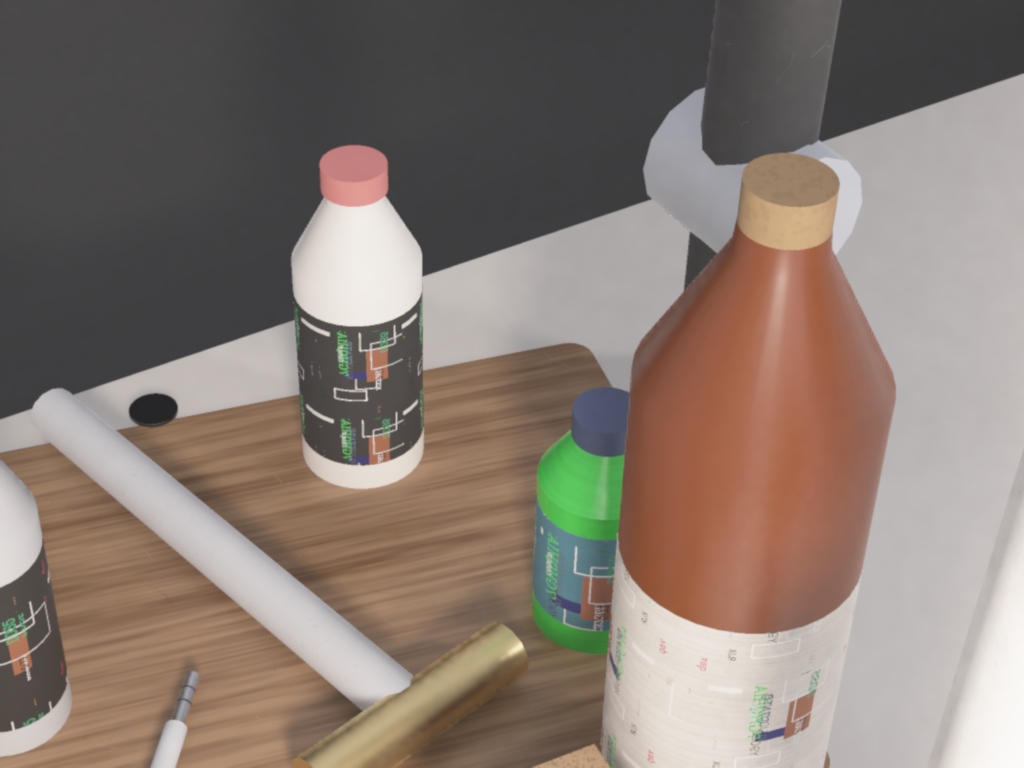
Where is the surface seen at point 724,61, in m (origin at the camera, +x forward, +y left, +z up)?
(0.809, -0.090, 0.137)

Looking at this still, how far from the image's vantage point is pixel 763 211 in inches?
22.84

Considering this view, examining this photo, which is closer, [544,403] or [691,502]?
[691,502]

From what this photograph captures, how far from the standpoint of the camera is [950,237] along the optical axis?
1109 mm

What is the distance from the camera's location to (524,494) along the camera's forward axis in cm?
93.1

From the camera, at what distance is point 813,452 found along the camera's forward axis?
0.604 m

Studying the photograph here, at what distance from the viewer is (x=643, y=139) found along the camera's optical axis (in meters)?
1.545

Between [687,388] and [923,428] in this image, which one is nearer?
[687,388]

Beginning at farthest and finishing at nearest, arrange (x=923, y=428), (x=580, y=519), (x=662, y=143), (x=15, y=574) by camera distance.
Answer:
(x=923, y=428)
(x=662, y=143)
(x=580, y=519)
(x=15, y=574)

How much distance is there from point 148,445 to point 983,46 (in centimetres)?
102.4

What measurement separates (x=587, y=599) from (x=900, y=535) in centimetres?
17.7

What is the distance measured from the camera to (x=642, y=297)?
1.057m

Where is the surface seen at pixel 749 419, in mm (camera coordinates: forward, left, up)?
(601, -75, -11)

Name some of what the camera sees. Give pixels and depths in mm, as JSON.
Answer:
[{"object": "coin", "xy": [153, 410], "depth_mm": 969}, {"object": "bottle", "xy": [580, 523], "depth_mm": 803}]

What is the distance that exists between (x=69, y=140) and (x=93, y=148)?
0.062 ft

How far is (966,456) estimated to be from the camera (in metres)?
0.961

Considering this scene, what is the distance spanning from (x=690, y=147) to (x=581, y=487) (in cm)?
16.5

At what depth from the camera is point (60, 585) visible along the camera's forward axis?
2.875 ft
